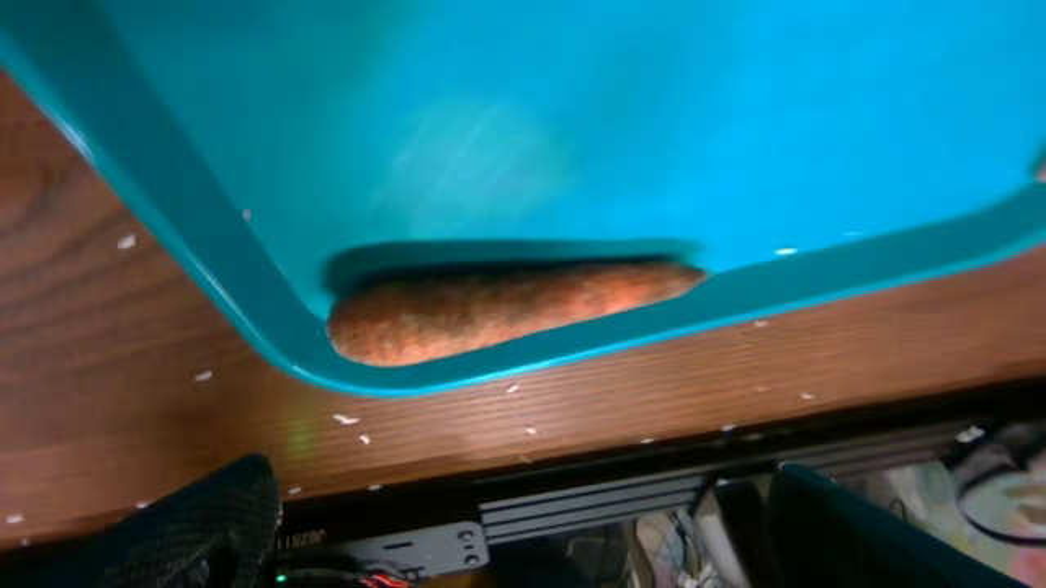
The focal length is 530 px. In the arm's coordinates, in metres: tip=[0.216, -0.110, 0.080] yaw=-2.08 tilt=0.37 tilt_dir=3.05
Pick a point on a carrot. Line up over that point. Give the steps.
Carrot: at (422, 319)
Where the gripper would land: (476, 195)
Offset right in the image ≈ -0.020 m
Offset up in the image ≈ -0.028 m
Image right, in the arm's axes = (cos(yaw), sin(yaw)) = (cos(-2.08), sin(-2.08)) = (-0.487, -0.873)
Image up, in the arm's axes = (-sin(yaw), cos(yaw)) = (0.873, -0.487)
Move = offset right × image right + offset up × image up = -0.020 × (-0.487, -0.873) + (-0.028) × (0.873, -0.487) = (-0.015, 0.031) m
Goal = tip + move = (0.216, -0.110) + (-0.015, 0.031) = (0.201, -0.079) m
Length of the move = √((-0.015)² + 0.031²) = 0.034 m
Lined up before the move (within 0.02 m)? 0.034 ≥ 0.02, so no
